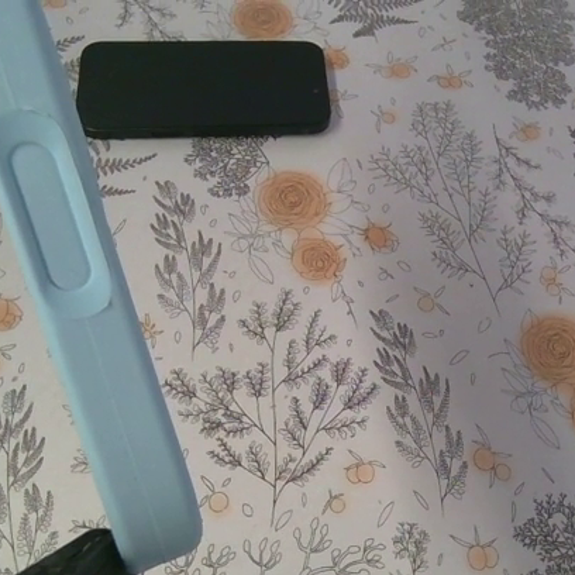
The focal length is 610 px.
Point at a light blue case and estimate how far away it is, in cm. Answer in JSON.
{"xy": [3, 55], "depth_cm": 7.5}
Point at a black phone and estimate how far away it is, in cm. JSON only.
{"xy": [161, 90], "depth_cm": 35.9}
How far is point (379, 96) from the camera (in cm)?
38.8
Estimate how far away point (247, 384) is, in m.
0.30
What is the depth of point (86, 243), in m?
0.08
